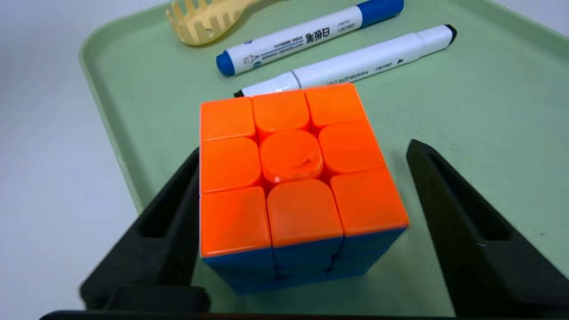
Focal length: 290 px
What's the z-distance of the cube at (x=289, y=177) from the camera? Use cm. 8.3 centimeters
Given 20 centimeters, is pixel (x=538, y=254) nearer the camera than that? yes
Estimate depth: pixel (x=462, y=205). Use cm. 9.6 centimeters
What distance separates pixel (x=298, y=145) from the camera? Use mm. 88 millimeters
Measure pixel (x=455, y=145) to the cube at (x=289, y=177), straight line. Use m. 0.121 meters
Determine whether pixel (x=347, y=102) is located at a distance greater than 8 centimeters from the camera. yes
